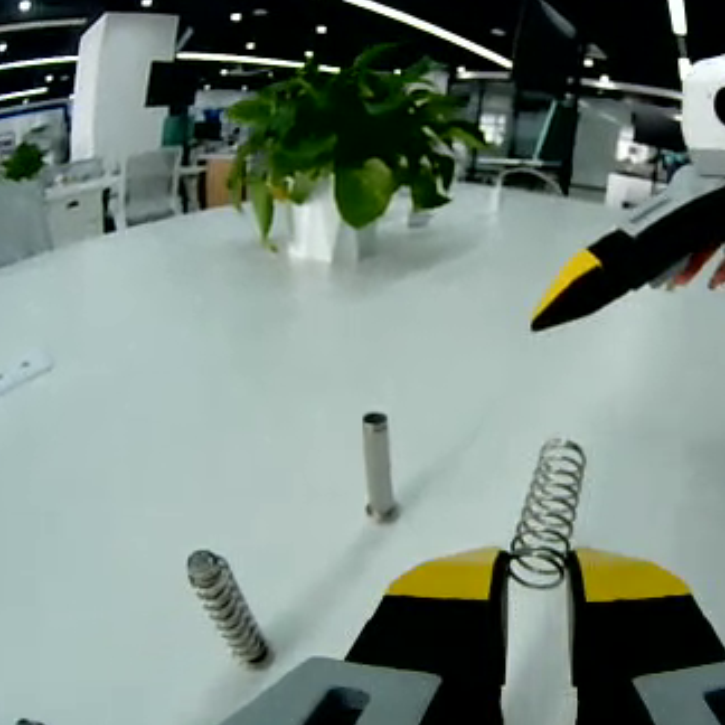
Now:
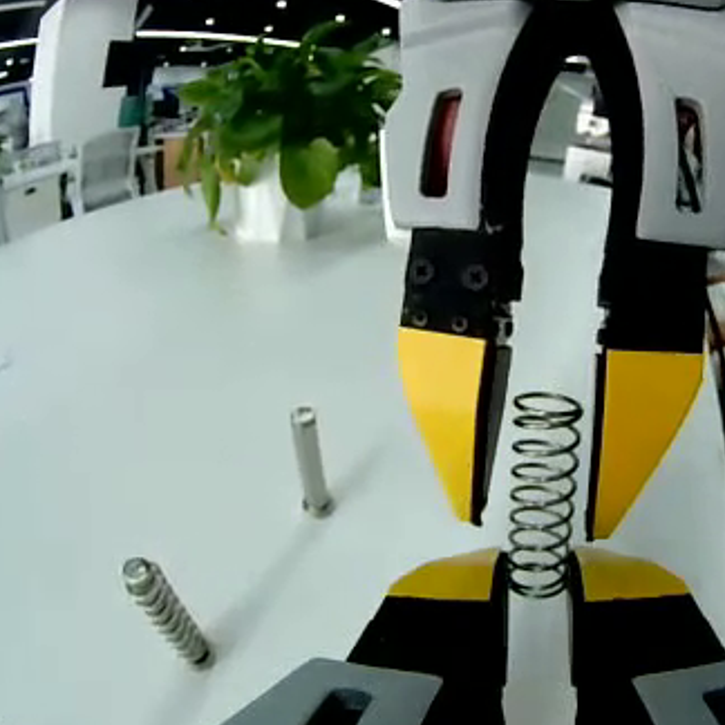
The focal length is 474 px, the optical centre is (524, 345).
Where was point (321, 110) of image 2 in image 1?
[374, 130]
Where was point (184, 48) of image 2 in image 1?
[225, 71]
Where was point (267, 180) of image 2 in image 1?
[321, 198]
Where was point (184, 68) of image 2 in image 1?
[225, 91]
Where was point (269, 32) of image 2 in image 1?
[311, 57]
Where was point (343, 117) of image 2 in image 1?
[396, 138]
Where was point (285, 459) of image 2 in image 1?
[350, 465]
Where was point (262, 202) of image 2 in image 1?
[316, 221]
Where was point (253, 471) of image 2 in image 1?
[315, 477]
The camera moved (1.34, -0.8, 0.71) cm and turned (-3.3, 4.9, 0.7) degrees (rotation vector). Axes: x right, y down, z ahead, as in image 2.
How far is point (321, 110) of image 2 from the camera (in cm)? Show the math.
Same point in image 1: (374, 130)
Lens distortion: too large to triangulate
Depth by eye ≈ 47.1 cm
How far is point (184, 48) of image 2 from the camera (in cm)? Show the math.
Same point in image 1: (225, 71)
Lens distortion: too large to triangulate
Depth by eye ≈ 383.0 cm
